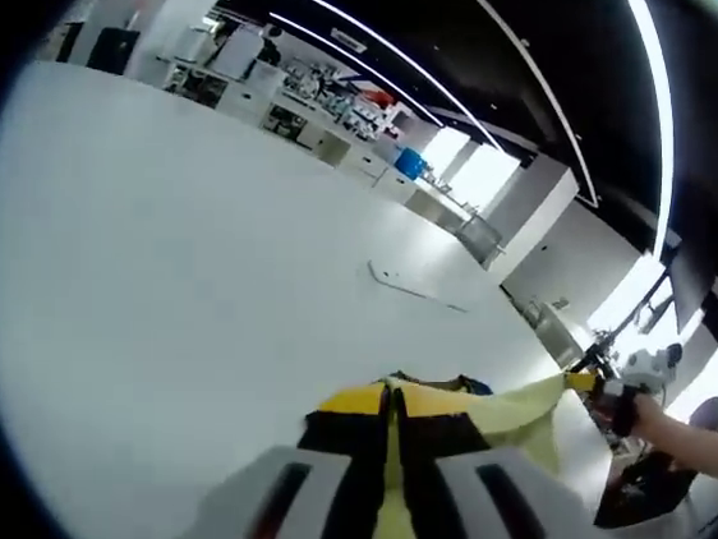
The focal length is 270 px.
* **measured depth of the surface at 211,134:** 51.3cm
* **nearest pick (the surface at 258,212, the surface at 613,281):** the surface at 258,212
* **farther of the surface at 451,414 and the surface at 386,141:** the surface at 386,141
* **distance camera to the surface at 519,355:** 55.4cm
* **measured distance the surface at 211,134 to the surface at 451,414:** 68.9cm
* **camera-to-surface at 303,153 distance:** 83.9cm
